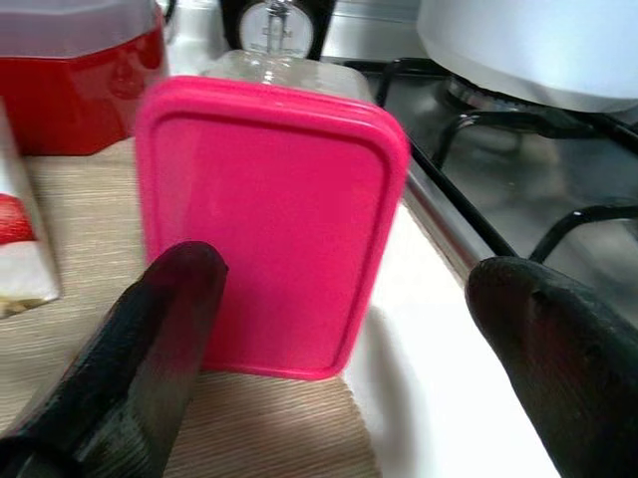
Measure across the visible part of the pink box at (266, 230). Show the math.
True size ~ 6.3 cm
Edges: (142, 216), (385, 244)
Apparent size = sqrt((385 - 142)**2 + (244 - 216)**2) = 245 px
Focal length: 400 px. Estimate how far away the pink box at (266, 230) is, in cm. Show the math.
Depth = focal length * true size / apparent size = 400 * 6.3 / 245 = 10.3 cm
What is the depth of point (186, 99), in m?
0.087
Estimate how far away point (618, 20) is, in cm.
22.3
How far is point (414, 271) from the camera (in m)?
0.190
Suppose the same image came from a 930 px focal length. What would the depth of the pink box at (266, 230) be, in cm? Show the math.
Depth = focal length * true size / apparent size = 930 * 6.3 / 245 = 23.9 cm
